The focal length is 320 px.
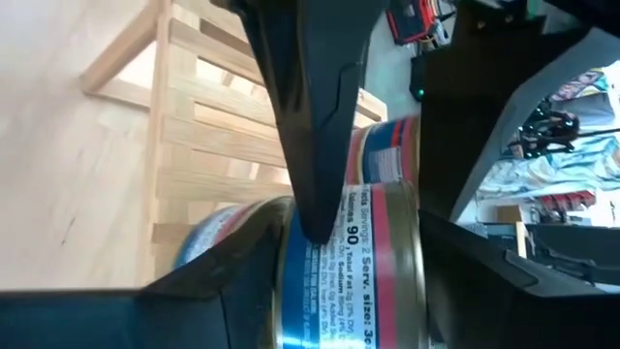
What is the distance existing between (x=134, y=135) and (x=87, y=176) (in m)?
0.06

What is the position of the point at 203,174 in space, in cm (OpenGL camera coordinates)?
(-5.6, 0.0, -16.9)

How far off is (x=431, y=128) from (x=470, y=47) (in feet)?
0.10

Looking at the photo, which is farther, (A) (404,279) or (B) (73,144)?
(B) (73,144)

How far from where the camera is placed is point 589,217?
335.4 centimetres

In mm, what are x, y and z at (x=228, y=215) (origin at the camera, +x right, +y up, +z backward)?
(-38, -20, -150)

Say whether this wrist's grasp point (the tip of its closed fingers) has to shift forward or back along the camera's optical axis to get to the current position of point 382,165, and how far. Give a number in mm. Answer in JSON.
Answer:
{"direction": "forward", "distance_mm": 94}

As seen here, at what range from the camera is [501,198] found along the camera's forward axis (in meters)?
4.01

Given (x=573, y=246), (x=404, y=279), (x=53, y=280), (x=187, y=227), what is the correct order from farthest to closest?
(x=573, y=246), (x=53, y=280), (x=187, y=227), (x=404, y=279)

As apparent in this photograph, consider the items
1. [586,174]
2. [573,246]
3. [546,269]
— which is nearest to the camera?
[546,269]

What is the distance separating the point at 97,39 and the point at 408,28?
330.9cm

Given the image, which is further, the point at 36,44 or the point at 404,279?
the point at 36,44

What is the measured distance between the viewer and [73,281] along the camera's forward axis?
255 millimetres

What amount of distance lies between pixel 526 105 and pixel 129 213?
0.31 metres

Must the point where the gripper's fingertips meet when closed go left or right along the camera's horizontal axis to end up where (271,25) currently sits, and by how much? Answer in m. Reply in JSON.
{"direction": "left", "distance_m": 0.020}

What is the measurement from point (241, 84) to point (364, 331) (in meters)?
0.16

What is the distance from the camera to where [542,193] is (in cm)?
364.3

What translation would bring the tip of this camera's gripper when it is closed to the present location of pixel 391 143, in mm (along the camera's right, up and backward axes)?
(43, 38, -94)

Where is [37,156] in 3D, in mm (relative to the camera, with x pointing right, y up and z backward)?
(-215, 14, -247)

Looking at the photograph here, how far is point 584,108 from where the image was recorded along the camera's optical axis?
3301 mm

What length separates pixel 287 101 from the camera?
0.09 metres

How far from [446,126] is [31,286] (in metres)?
0.30

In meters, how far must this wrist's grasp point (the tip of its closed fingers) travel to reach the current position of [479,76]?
0.07

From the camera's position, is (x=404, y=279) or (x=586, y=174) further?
(x=586, y=174)

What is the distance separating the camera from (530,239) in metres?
2.62

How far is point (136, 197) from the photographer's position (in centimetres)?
30.0

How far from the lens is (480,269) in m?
0.07
